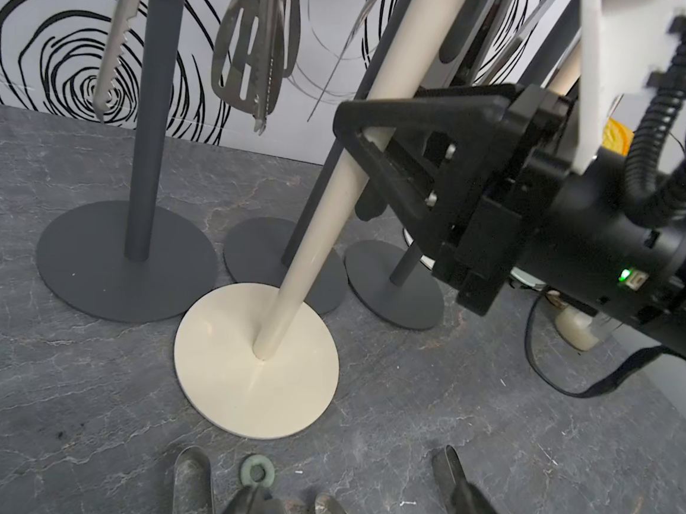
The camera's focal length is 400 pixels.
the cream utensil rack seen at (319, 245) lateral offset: Left 2.2 centimetres.
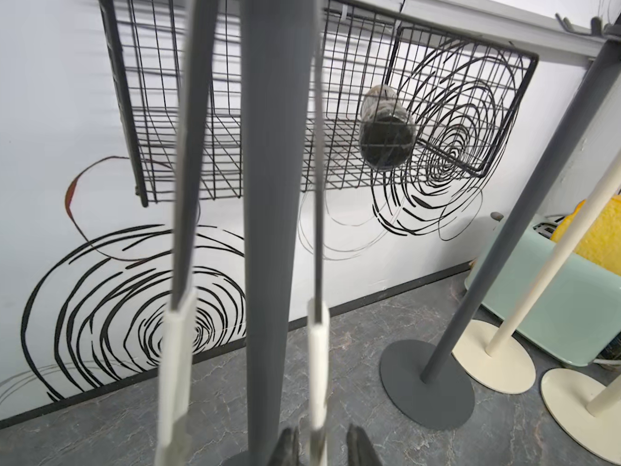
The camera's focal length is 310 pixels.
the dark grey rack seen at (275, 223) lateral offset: Left 1.6 centimetres.
